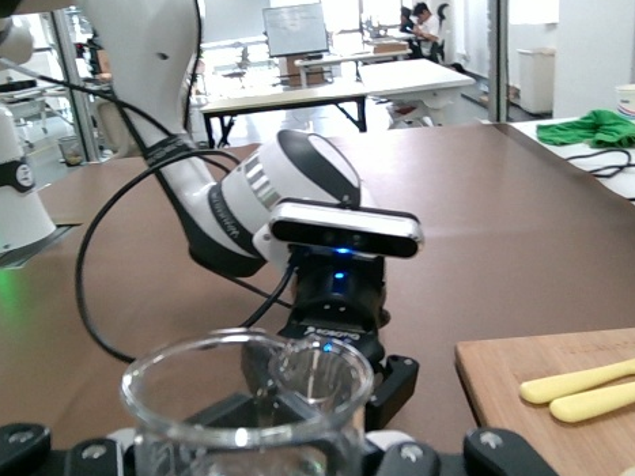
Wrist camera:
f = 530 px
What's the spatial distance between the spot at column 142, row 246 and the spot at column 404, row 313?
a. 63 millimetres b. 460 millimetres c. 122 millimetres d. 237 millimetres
b
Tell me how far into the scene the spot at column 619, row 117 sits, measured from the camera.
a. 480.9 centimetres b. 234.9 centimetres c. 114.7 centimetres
c
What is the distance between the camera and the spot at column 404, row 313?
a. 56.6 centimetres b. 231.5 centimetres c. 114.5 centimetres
a
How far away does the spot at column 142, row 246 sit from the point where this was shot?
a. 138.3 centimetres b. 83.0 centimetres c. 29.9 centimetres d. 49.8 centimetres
b
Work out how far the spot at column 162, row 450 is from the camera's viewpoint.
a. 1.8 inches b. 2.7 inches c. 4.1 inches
c
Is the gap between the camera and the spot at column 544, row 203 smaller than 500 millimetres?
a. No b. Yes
a
